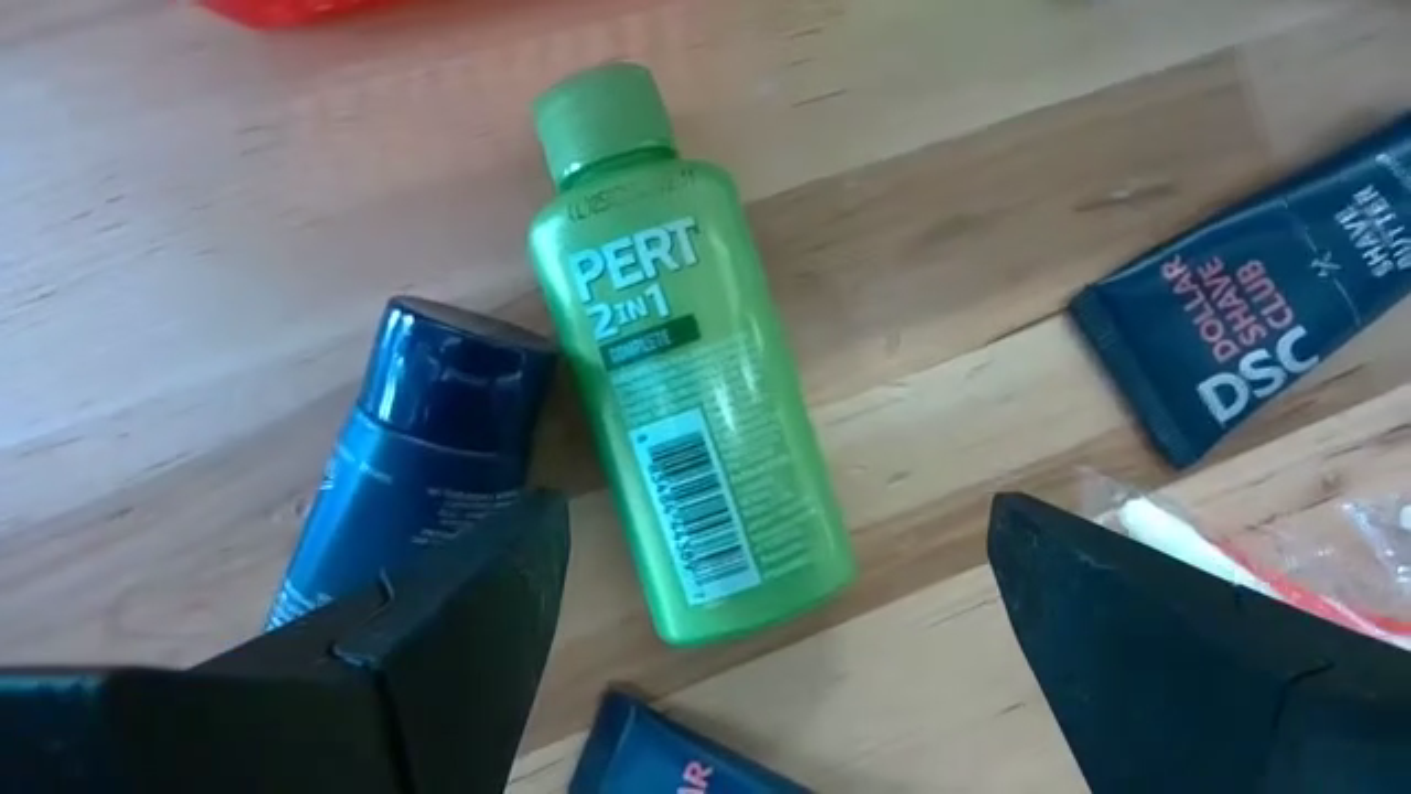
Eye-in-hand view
Input: Seen from the reverse side of a transparent slide of this photo, which side of the blue tube is the green bottle at (686, 398) on: left or right?
Output: left
Input: Scanning this image right to left, as in Arabic, would you reach the blue tube before or after the centre?
Output: after
